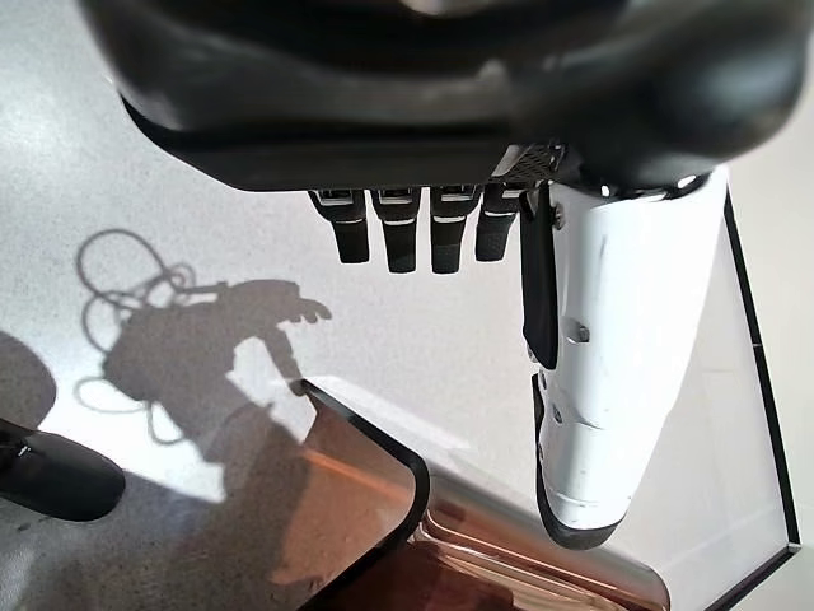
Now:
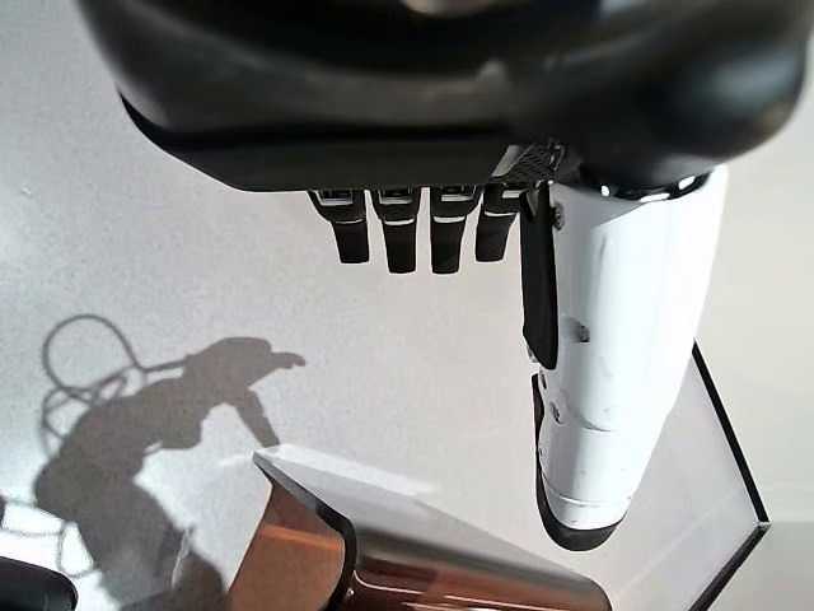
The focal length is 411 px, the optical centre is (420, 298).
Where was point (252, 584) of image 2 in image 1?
[287, 502]
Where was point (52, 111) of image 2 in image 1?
hidden
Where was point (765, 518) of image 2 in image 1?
[796, 539]
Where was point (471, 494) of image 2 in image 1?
[505, 458]
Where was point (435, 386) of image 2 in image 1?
[485, 346]
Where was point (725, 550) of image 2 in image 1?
[749, 562]
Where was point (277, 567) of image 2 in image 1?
[313, 490]
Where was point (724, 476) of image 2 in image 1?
[762, 490]
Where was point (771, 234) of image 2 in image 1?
out of view
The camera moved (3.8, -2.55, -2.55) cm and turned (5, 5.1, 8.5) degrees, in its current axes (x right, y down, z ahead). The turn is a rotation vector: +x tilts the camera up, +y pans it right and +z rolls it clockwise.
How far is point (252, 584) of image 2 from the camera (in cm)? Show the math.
In image 1: (287, 502)
Lens distortion: small
Without the rotation = (287, 502) rotated by (-5, -5.1, -8.5) degrees = (275, 578)
Disparity in x = 275 − 252 = 23 px
Pixels from centre = 275 − 420 = -145 px
Depth = (focal length × move right − pixels from centre × move ahead) ÷ disparity = (411 × 3.8 − (-145) × (-2.55)) ÷ 23 = (1561.8 − 369.75) ÷ 23 = 1192.05 ÷ 23 = 51.8 cm
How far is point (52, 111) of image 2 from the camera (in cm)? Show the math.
In image 1: hidden, so can't triangulate
Depth ≈ 58.9 cm
